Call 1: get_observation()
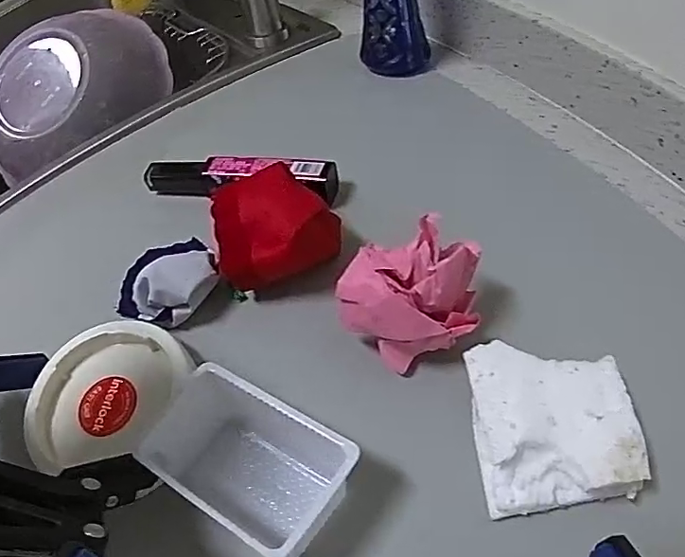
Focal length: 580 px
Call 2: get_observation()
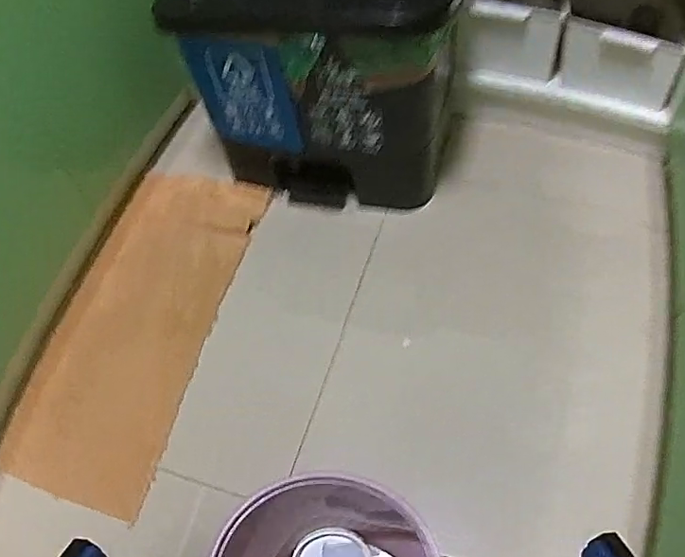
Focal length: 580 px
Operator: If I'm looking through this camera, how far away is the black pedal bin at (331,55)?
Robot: Around 71.0 centimeters.
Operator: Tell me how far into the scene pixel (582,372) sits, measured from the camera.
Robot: Around 74.8 centimeters.
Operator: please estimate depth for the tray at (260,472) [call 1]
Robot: Around 24.3 centimeters.
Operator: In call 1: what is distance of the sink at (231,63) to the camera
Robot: Roughly 50.9 centimeters from the viewpoint.
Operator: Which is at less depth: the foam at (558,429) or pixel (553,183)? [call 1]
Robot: The foam at (558,429), it seems.
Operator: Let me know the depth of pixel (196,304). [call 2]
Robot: Its depth is about 88.8 centimeters.
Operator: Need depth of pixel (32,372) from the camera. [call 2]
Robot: 85.4 centimeters from the camera.
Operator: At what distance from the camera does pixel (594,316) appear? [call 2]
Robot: Roughly 79.7 centimeters from the viewpoint.
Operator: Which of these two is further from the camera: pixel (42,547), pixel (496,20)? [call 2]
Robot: Pixel (496,20) is more distant.
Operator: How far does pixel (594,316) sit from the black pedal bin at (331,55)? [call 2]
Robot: Close to 51.5 centimeters.
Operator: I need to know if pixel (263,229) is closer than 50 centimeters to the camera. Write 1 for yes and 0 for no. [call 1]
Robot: 1
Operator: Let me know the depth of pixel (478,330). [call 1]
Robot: Depth: 27.8 centimeters.
